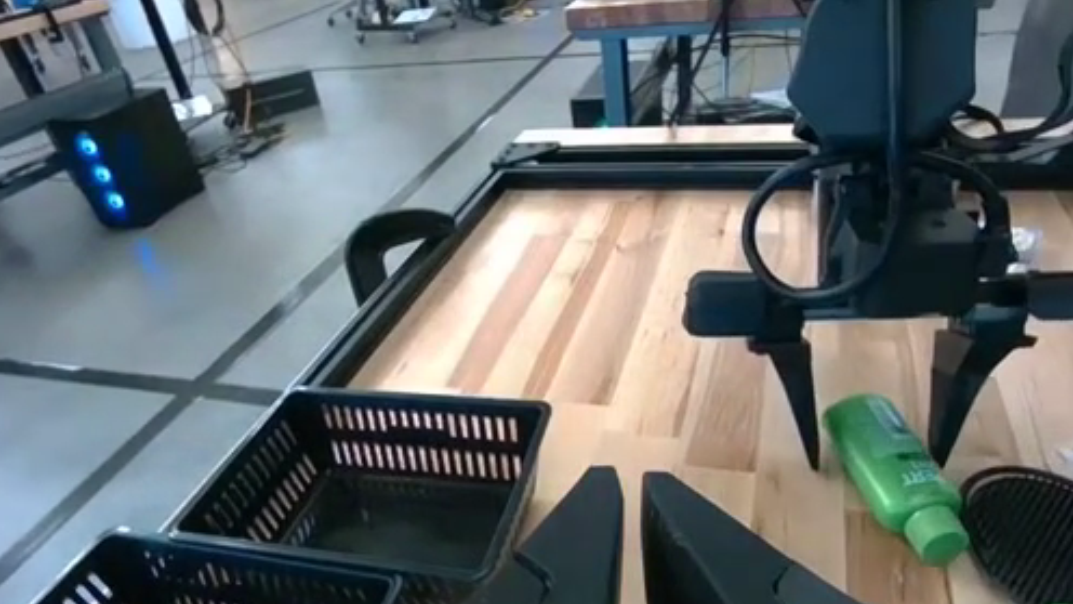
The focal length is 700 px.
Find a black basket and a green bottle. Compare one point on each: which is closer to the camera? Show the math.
Black basket: pixel (373, 479), depth ≈ 40.8 cm
Green bottle: pixel (911, 496), depth ≈ 32.4 cm
Depths: 32.4 < 40.8
Closer: green bottle
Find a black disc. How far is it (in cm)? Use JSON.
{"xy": [1061, 548], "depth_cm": 31.2}
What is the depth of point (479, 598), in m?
0.067
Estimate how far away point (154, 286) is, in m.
2.601
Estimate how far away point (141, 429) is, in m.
1.873
